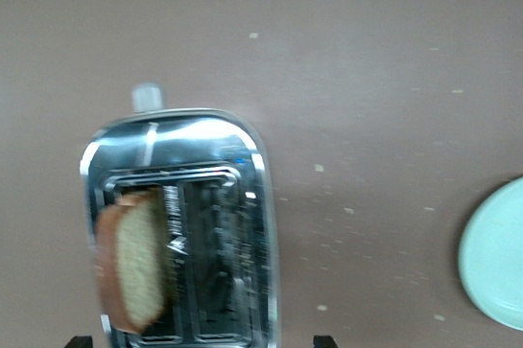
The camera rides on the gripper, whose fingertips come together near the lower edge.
| shift to point the gripper at the bread slice | left by 62 mm / up by 5 mm |
